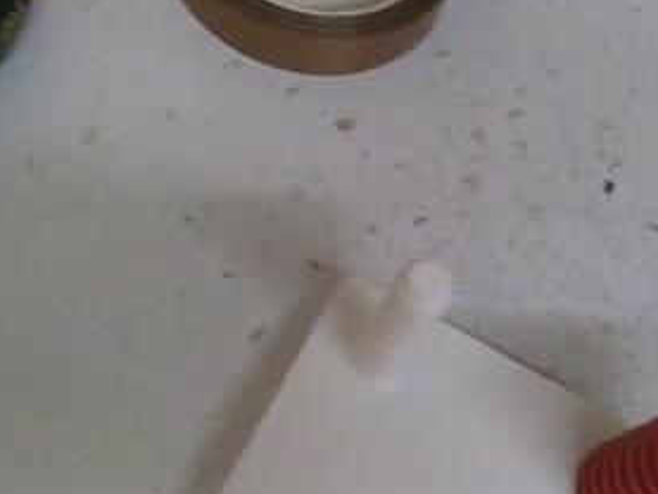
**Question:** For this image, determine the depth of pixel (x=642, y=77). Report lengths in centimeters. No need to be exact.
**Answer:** 33 cm

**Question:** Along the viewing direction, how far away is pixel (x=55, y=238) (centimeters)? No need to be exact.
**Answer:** 28 cm

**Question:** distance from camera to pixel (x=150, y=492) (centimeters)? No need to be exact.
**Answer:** 25 cm

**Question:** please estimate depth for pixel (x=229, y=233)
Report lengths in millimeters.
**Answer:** 286 mm

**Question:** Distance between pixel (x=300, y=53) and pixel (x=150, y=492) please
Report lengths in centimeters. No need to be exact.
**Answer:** 14 cm

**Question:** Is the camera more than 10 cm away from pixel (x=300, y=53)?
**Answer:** yes

